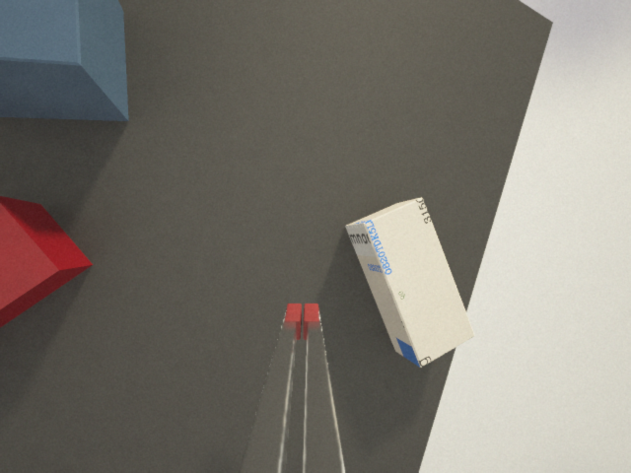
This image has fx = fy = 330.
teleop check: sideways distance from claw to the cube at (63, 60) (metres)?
Left 0.081 metres
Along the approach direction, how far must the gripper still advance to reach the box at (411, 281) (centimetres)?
2.9 centimetres
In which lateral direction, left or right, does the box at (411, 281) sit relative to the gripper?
Right
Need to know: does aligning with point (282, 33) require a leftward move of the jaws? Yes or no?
Yes
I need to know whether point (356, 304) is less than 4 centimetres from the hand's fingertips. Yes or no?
No
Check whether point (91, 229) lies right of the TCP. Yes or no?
No
